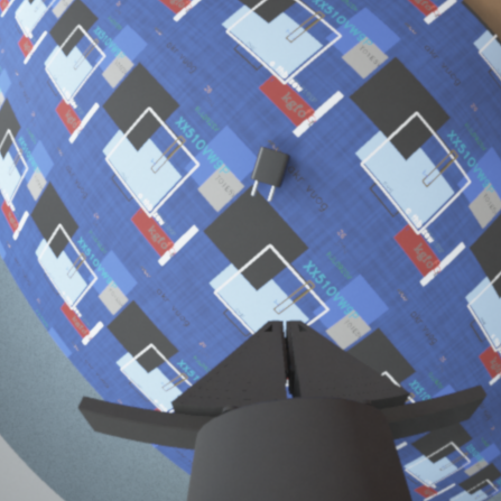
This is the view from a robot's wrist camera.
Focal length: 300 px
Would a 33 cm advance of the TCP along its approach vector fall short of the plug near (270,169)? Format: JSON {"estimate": false}
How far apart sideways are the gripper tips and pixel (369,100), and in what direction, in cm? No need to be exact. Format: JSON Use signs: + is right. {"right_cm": 11}
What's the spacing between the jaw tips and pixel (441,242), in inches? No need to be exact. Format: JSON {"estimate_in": 11}
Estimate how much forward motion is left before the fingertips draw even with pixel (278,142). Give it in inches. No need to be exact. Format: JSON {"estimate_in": 9}
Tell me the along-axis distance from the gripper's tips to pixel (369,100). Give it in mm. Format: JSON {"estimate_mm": 237}
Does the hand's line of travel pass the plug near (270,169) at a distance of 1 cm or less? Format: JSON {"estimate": false}
